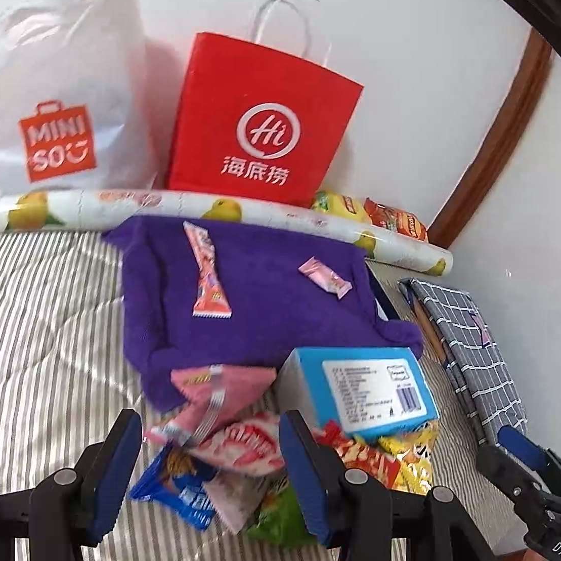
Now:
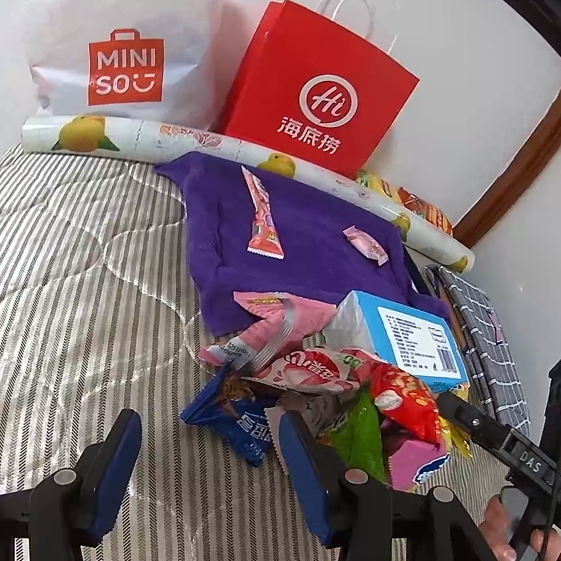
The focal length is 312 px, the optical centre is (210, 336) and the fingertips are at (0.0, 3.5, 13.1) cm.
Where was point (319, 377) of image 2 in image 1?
[255, 452]
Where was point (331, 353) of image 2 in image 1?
[269, 425]
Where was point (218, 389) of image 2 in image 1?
[162, 466]
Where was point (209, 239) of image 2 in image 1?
[144, 320]
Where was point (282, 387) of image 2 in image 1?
[218, 464]
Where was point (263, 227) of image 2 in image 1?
[207, 288]
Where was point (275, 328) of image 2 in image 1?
[201, 412]
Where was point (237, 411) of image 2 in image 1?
[179, 486]
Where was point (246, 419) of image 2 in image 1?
[187, 492]
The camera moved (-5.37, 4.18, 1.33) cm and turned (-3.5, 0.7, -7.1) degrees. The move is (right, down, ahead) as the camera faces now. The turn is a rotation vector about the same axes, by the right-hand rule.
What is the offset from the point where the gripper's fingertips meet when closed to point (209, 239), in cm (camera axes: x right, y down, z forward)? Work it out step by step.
Same point in image 1: (144, 320)
Lens distortion: small
Without the rotation = (144, 320) rotated by (3.5, -0.7, 7.1) degrees = (143, 292)
Shift in x = 143 - 209 = -66 px
Pixels from centre = 143 - 210 = -67 px
Depth = (focal length * move right - pixels from centre * move ahead) / shift = (312 * (-5.37) - (-67) * 1.33) / (-66) = (-1675.44 - (-89.11)) / (-66) = -1586.33 / (-66) = 24.0 cm
Right of the camera: about -0.1 cm
Down from the camera: about -7.8 cm
Offset = (right, down, depth) - fingertips = (-0.1, -7.8, 24.0) - (0.0, 3.5, 13.1) = (-0.1, -11.3, 10.9) cm
Between the fingers? no
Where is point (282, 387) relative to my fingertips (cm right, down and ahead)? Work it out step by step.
Same point in image 1: (218, 464)
Lens distortion: small
Without the rotation = (218, 464) rotated by (3.5, -0.7, 7.1) degrees = (200, 442)
Shift in x = 200 - 282 = -82 px
Pixels from centre = 200 - 210 = -10 px
Depth = (focal length * move right - pixels from centre * move ahead) / shift = (312 * (-5.37) - (-10) * 1.33) / (-82) = (-1675.44 - (-13.3)) / (-82) = -1662.14 / (-82) = 20.3 cm
Right of the camera = (x - centre x) * depth / focal length = (282 - 210) * 20.3 / 312 = 4.7 cm
Down from the camera = (y - centre y) * depth / focal length = (387 - 336) * 20.3 / 312 = 3.3 cm
Offset = (right, down, depth) - fingertips = (4.7, 3.3, 20.3) - (0.0, 3.5, 13.1) = (4.7, -0.2, 7.2) cm
Between the fingers? no
